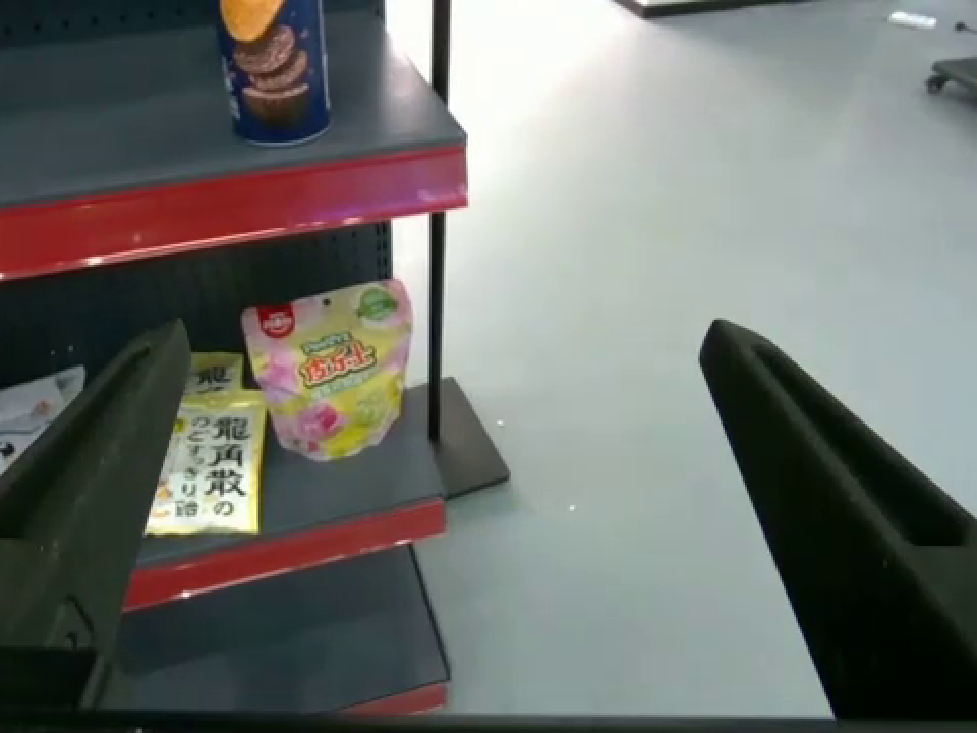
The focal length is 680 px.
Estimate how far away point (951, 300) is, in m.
1.958
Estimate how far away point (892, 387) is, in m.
1.705
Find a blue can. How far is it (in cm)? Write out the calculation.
Position in the image: (273, 29)
Opposite edges: (225, 74), (326, 68)
Size in pixels = sqrt((326 - 225)^2 + (74 - 68)^2) = 101 px
Actual size: about 6.3 cm
Depth = focal length * actual size / size in pixels = 680 * 6.3 / 101 = 42.4 cm
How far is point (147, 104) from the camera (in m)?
0.497
